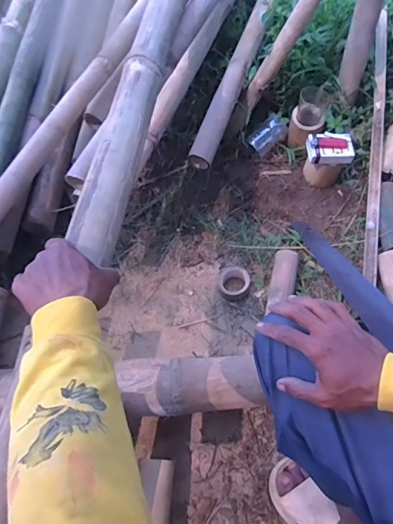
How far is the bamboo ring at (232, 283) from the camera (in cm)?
84.7
